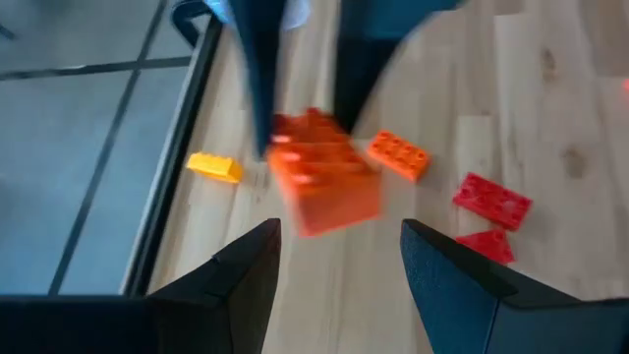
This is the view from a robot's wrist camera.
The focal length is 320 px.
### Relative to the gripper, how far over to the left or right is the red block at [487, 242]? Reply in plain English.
I'd say 149 mm to the right.

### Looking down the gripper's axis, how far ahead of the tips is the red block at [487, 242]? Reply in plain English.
162 mm from the fingertips.

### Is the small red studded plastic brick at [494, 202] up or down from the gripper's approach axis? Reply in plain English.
Move the gripper down.

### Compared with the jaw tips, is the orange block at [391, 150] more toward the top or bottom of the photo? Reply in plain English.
The orange block at [391, 150] is closer to the top edge than the jaw tips.

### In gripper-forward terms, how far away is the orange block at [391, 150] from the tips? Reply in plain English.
Around 247 mm forward.

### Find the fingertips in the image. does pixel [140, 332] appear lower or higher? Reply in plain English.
Pixel [140, 332] is lower in the image.

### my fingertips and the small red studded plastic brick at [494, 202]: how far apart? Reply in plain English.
The gap is 255 mm.

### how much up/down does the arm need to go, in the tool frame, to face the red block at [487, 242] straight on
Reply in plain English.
Estimate: 100 mm down.

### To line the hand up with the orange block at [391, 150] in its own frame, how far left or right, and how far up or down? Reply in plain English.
Move the gripper 72 mm to the right and 35 mm down.

